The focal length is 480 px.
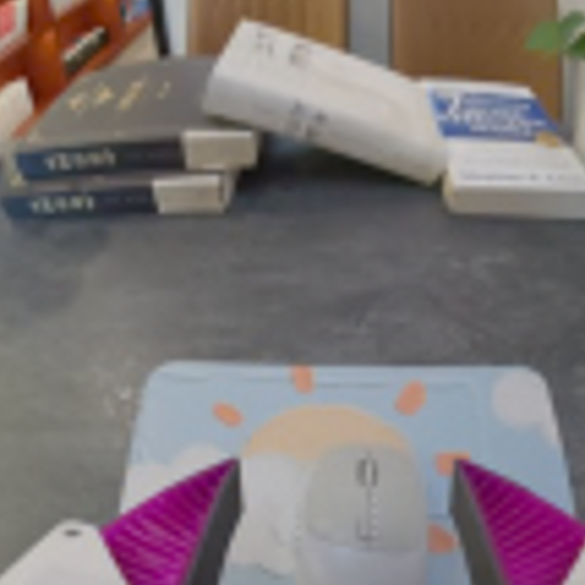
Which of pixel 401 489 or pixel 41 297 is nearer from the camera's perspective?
pixel 401 489

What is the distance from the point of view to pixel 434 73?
2.929 feet

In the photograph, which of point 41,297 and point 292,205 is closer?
point 41,297

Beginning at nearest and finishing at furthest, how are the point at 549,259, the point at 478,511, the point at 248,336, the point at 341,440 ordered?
1. the point at 478,511
2. the point at 341,440
3. the point at 248,336
4. the point at 549,259

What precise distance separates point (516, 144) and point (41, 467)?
46.9 cm

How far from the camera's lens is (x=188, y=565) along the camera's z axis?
0.10 metres

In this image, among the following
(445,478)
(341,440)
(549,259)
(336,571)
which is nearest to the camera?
(336,571)

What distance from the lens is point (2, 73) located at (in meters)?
1.93

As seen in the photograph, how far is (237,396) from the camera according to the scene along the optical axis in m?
0.28

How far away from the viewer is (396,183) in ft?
1.36

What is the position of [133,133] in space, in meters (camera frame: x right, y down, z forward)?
(-0.138, -0.134, 0.379)

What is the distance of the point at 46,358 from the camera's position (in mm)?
312

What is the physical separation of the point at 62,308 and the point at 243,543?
0.22m

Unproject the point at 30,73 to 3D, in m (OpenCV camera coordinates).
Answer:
(-1.456, -1.158, 2.098)

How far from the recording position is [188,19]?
108.2cm

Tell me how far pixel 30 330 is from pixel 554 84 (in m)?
1.11

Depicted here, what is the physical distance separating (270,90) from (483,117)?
22.7 cm

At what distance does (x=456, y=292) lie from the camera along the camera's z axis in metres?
0.33

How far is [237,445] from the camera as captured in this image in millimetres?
262

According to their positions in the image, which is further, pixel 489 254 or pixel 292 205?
pixel 292 205

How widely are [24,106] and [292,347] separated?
7.953 feet

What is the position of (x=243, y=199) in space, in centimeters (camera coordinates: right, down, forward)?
(-4.4, -8.0, 41.0)

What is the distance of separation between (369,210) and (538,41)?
20.3cm
